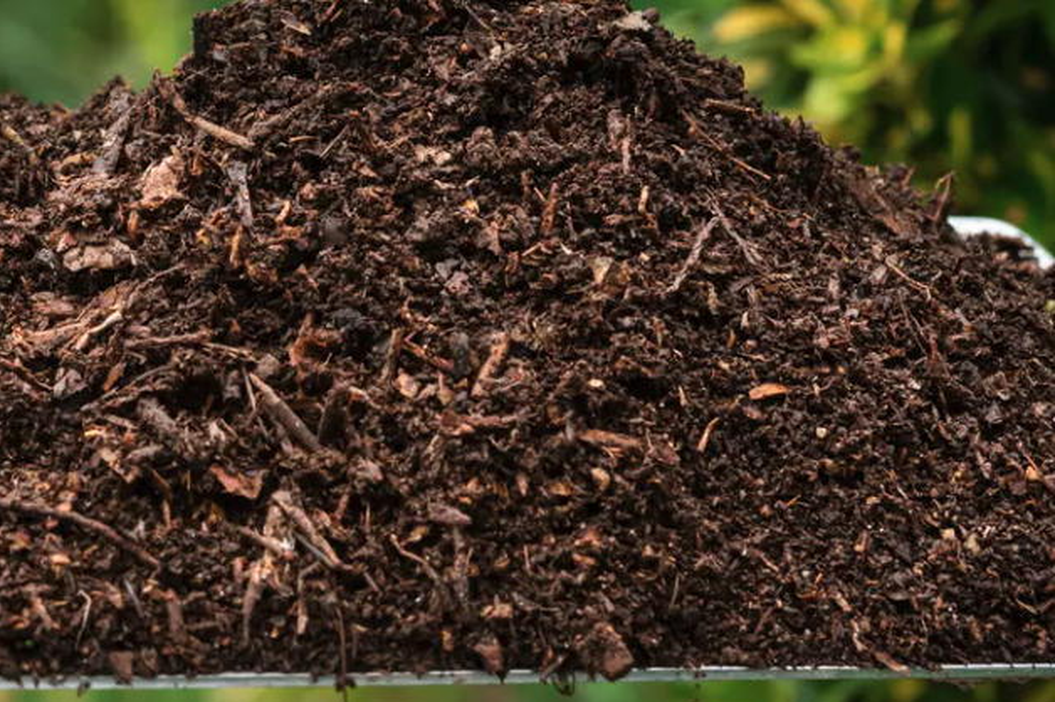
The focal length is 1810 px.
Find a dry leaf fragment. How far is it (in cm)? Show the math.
Pixel: (99, 257)
Opposite edges: (62, 261), (133, 254)
Apparent span = sqrt((133 - 62)^2 + (261 - 254)^2) = 71 px
Actual span: about 1.7 cm
Distance from the camera = focal length * actual span / apparent span = 1810 * 1.7 / 71 = 43.3 cm
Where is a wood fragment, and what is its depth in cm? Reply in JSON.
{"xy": [79, 524], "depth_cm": 40.4}
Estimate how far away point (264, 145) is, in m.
0.44
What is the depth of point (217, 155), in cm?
44.5
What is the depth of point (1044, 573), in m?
0.43
